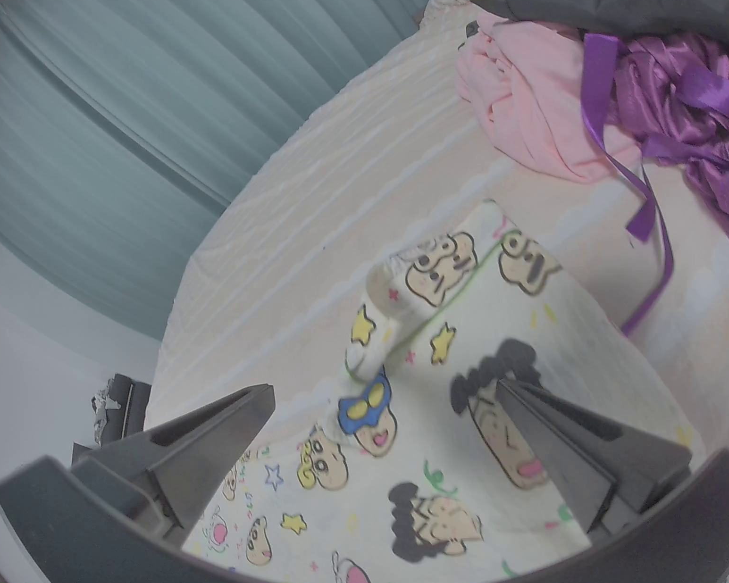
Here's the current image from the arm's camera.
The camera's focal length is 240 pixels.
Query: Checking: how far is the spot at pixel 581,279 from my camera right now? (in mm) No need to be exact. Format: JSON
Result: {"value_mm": 95}
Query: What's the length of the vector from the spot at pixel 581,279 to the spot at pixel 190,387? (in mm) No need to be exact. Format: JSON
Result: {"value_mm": 547}
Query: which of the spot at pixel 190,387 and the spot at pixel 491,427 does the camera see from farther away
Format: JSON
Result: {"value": "spot at pixel 190,387"}
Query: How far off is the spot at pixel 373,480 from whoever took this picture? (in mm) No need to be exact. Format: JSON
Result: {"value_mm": 118}
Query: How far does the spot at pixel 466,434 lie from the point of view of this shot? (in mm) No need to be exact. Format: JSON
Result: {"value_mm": 97}
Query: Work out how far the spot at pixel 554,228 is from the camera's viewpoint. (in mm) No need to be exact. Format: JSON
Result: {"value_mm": 114}
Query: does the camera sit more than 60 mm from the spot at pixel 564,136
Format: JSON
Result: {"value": true}
